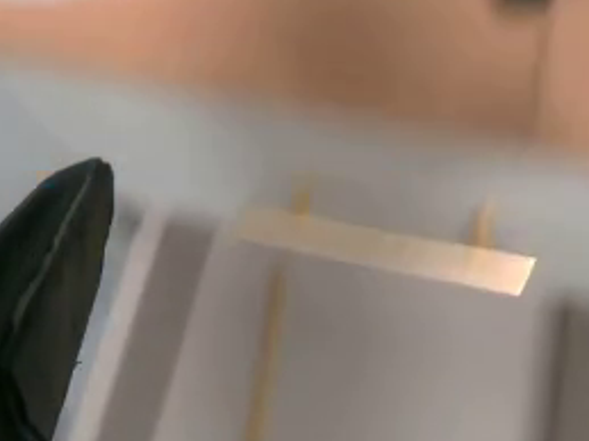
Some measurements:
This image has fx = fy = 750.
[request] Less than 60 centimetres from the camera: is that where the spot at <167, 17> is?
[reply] yes
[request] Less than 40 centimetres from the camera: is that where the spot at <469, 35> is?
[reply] yes
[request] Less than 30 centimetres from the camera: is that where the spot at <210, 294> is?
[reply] no
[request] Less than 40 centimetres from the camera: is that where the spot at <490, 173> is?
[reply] yes
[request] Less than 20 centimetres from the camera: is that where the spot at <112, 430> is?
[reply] no
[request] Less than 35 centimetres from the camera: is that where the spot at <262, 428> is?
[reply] no
